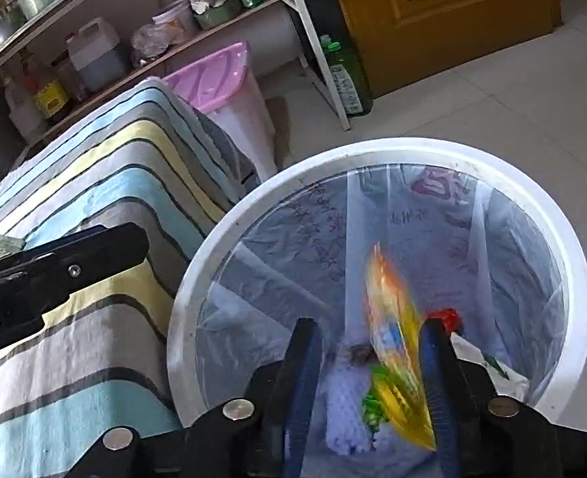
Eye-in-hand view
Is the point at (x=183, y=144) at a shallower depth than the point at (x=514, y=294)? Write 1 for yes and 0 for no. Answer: 0
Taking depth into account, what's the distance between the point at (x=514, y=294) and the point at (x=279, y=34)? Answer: 1.289m
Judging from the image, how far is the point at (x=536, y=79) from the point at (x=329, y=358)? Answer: 1.128m
